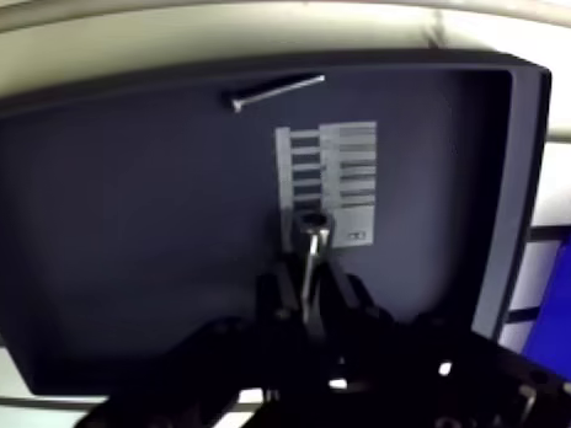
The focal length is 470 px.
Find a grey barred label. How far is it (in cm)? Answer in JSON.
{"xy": [331, 166], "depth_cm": 16.4}
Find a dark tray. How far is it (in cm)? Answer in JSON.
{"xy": [99, 221], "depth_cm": 17.6}
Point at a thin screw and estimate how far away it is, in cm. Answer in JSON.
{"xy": [277, 90], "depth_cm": 14.6}
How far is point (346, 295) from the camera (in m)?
0.150
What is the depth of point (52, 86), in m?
0.150
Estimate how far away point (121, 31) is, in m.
0.145
